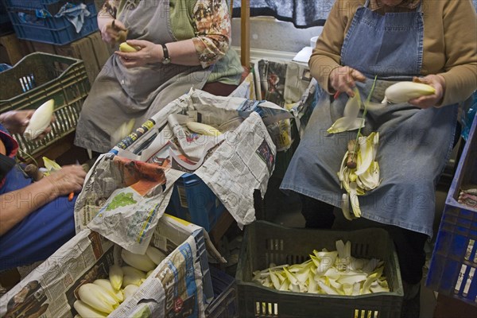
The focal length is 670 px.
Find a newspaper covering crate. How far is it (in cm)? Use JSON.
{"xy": [211, 153], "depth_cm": 178.8}
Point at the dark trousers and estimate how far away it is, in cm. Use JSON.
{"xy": [398, 234], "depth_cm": 195.6}
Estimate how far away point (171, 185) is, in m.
1.650
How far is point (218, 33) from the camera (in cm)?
205.5
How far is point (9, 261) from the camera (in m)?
1.657
